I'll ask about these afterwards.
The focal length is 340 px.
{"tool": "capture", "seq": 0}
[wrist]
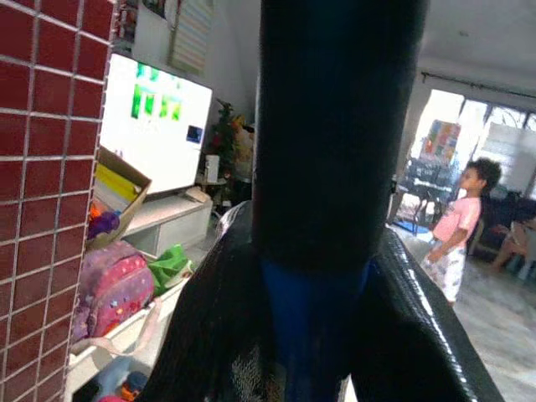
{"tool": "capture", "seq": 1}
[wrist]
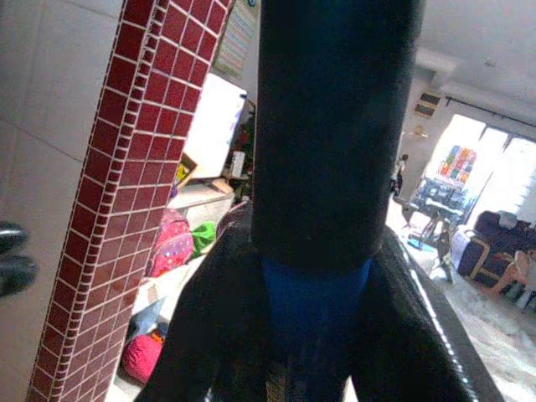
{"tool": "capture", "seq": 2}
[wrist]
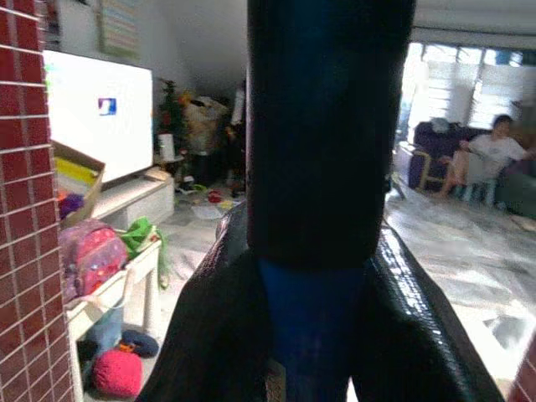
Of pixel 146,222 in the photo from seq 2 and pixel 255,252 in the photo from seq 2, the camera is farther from pixel 146,222 in the photo from seq 2.
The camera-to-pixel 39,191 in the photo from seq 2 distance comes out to 23.7 inches.
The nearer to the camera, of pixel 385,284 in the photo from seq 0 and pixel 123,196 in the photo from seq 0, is pixel 385,284 in the photo from seq 0.
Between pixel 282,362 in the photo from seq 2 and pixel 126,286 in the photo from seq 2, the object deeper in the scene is pixel 126,286 in the photo from seq 2.
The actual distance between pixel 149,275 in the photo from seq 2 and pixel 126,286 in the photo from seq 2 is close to 6.8 inches.
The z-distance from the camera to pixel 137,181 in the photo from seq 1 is 23.9 inches.
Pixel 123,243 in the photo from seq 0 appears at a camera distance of 35.2 inches.
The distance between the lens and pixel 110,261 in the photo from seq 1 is 25.0 inches.
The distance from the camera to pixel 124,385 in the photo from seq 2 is 41.8 inches.
